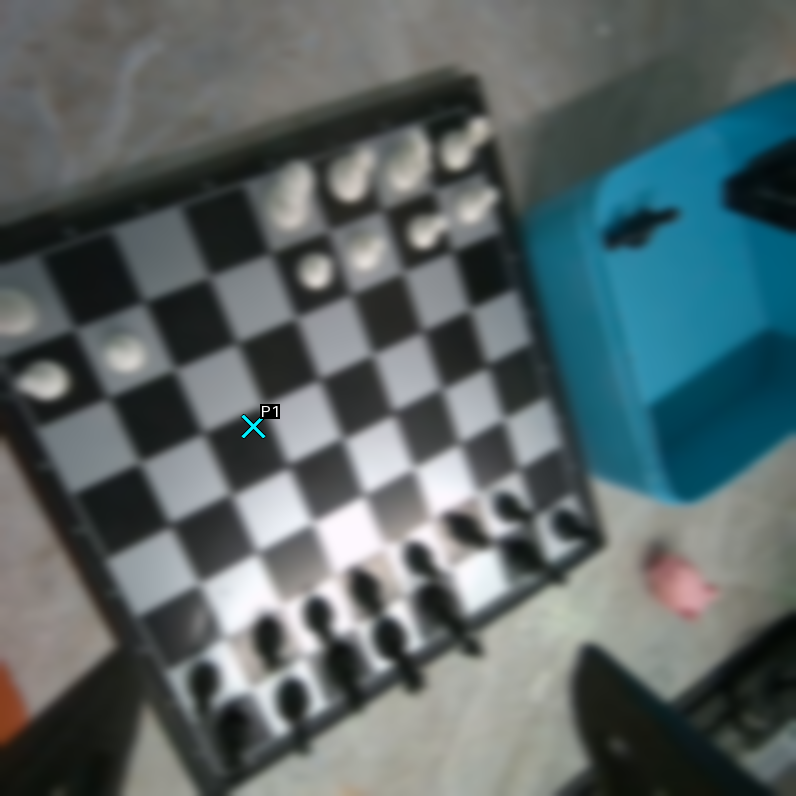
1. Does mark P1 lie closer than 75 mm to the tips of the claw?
no
